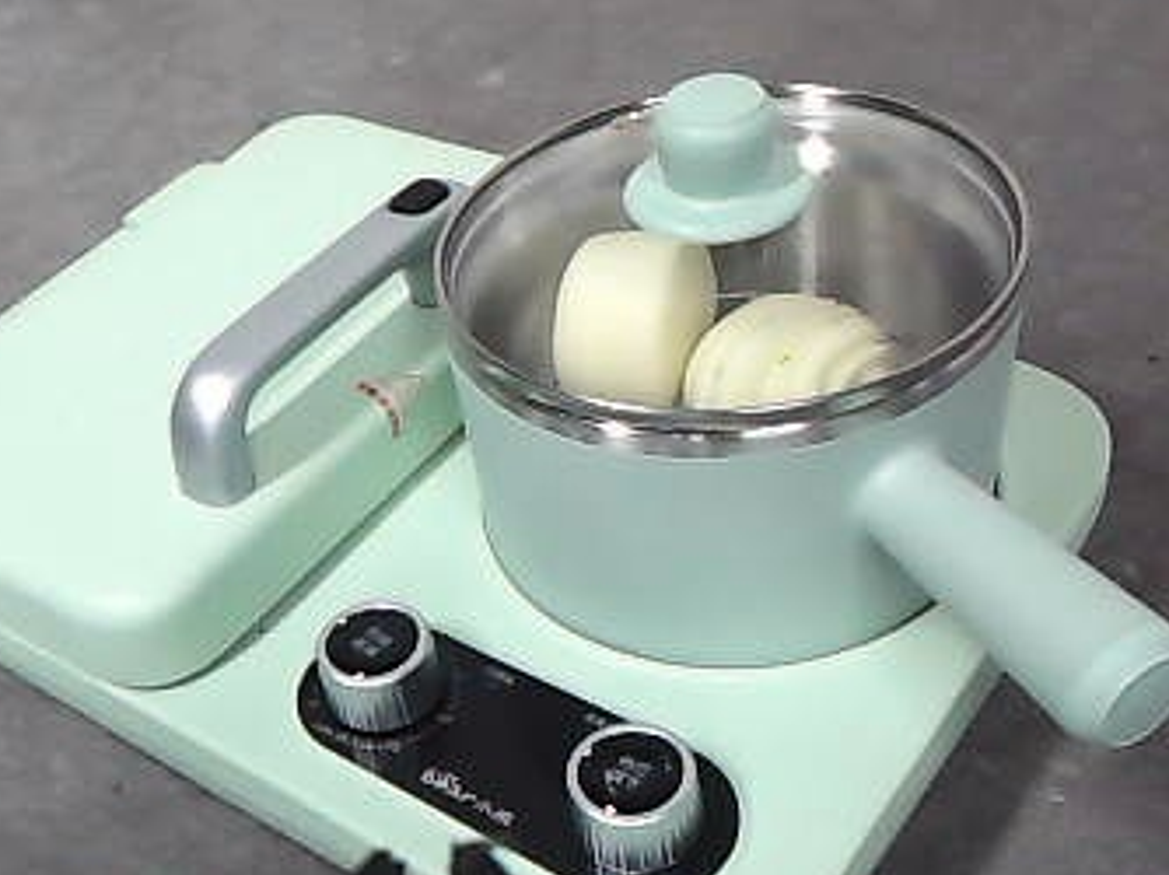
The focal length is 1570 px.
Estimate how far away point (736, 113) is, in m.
0.404
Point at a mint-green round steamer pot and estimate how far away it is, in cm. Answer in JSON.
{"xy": [761, 537], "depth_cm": 39.9}
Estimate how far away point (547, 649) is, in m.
0.453
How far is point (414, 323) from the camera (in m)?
0.511
